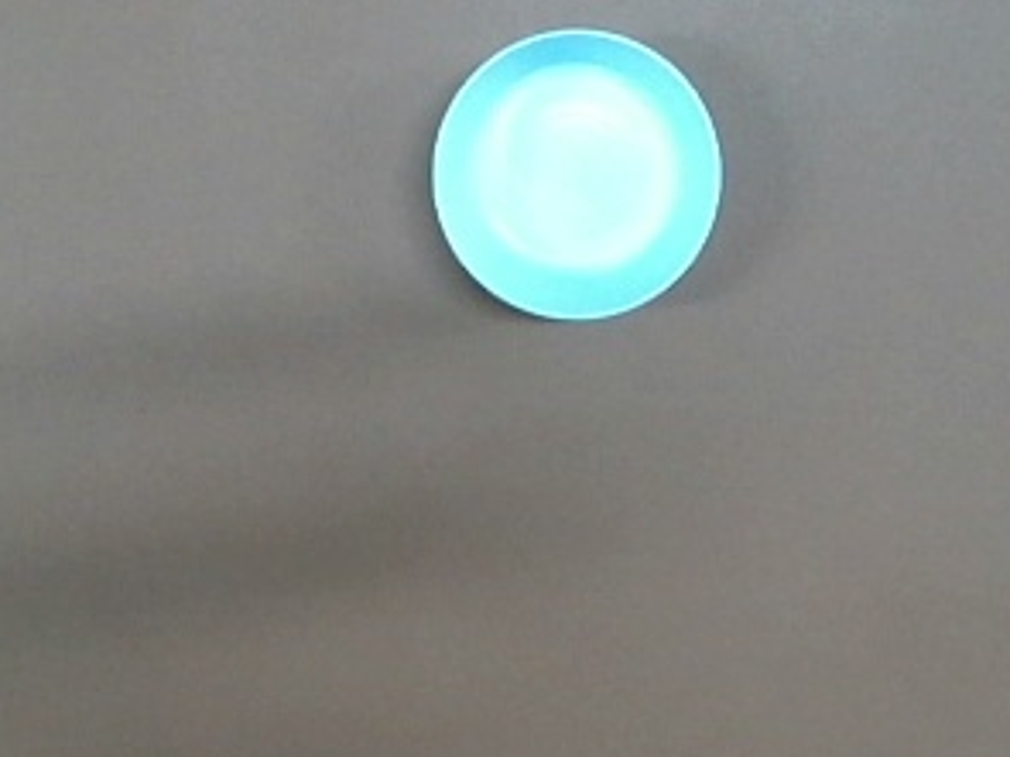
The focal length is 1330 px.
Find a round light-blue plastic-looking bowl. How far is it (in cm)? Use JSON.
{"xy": [576, 149], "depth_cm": 58.4}
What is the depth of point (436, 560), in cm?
63.2
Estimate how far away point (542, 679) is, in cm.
64.3
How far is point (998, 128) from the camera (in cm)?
58.4
